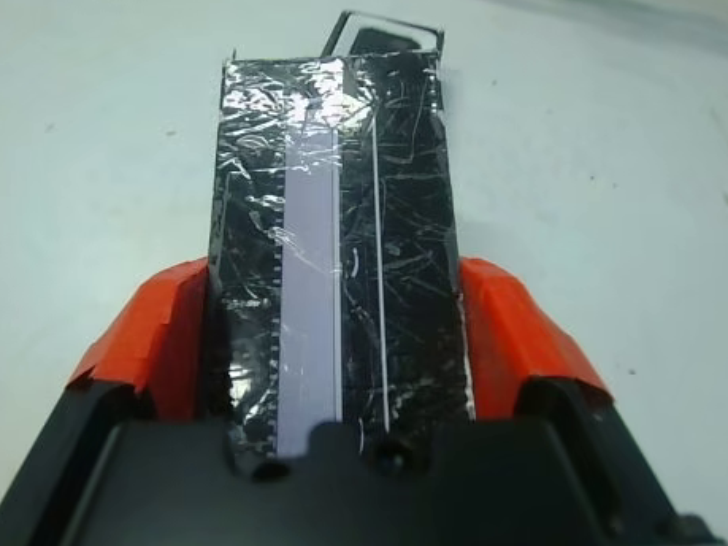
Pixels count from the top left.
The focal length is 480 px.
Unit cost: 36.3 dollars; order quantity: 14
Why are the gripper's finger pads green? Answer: They aren't green; the finger pads are orange-red.
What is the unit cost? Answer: 36.3 dollars
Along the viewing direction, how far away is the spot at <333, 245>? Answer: 11.3 cm.
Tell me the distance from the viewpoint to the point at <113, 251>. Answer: 14.2 cm from the camera.
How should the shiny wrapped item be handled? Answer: Grip it gently by its sides so the plastic wrap doesn't tear.
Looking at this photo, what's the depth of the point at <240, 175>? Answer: 12.0 cm.
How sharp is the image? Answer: Somewhat soft and low in detail
